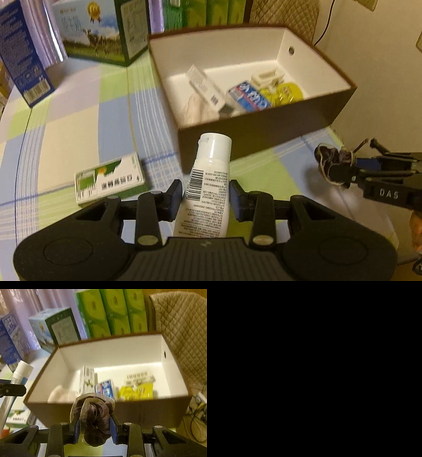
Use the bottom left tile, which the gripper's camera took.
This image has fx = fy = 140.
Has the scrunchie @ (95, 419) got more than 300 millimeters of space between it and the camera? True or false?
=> False
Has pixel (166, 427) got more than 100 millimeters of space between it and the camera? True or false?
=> True
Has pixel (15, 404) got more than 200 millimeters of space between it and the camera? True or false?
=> True
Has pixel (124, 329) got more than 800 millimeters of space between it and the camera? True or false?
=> False
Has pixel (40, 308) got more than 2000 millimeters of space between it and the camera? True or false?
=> False
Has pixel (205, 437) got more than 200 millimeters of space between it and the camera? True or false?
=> True
